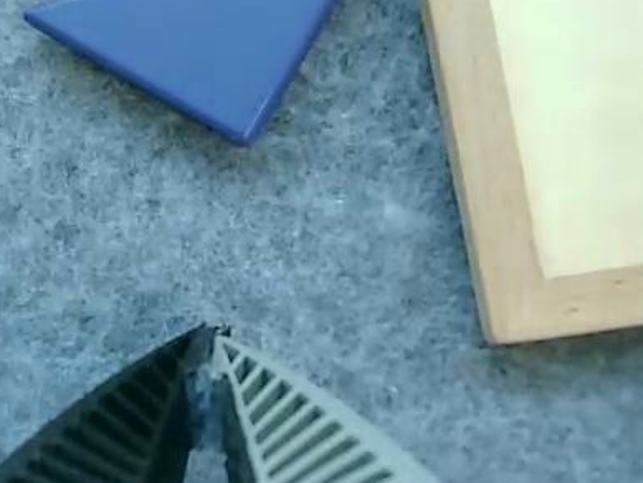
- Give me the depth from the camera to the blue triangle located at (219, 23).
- Its depth is about 5.0 inches.
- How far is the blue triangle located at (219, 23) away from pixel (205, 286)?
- It's about 1.8 inches.
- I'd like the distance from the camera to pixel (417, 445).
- I'd estimate 5.2 inches.
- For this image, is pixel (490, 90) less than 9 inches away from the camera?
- Yes.
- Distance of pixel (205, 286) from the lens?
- The depth is 5.2 inches.
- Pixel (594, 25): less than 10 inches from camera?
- Yes.
